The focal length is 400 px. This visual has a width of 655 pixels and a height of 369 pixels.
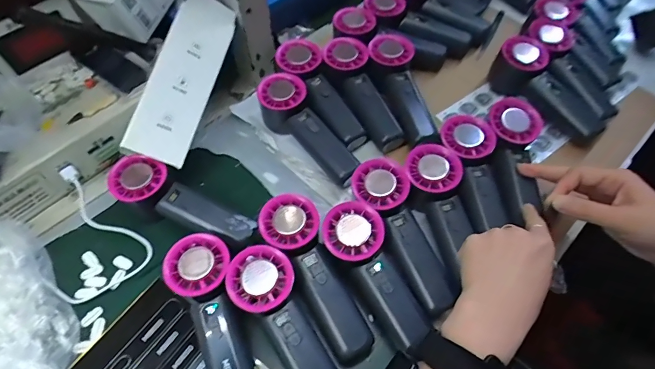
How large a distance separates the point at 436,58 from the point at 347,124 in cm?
18.6

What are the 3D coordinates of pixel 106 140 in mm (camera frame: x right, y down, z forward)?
(-251, -50, 451)

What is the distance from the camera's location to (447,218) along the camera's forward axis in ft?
1.289

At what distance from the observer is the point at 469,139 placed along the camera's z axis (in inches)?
16.68

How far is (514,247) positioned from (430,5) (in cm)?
40.3

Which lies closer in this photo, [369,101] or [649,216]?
[649,216]

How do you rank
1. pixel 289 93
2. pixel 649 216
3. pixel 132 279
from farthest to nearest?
pixel 289 93 > pixel 132 279 > pixel 649 216

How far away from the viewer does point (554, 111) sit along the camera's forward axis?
19.62 inches

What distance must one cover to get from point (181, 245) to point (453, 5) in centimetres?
52.6

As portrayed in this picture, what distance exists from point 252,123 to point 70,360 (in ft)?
1.013

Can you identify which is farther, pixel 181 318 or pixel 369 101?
pixel 369 101

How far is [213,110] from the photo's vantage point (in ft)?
1.712

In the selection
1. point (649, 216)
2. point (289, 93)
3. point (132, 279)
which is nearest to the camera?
point (649, 216)

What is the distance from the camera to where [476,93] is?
1.742 ft

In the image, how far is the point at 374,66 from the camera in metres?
0.493

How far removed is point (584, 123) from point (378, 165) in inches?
11.19

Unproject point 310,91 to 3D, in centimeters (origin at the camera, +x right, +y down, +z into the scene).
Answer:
(-2.1, -11.4, 48.1)

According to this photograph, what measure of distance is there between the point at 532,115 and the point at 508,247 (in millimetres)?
188

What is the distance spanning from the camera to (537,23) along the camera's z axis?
55.1 centimetres

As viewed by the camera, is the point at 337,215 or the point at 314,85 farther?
the point at 314,85

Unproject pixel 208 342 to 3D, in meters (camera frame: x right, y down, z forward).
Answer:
(-0.100, 0.134, 0.334)

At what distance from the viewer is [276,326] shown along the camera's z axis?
340mm

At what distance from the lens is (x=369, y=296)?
372mm
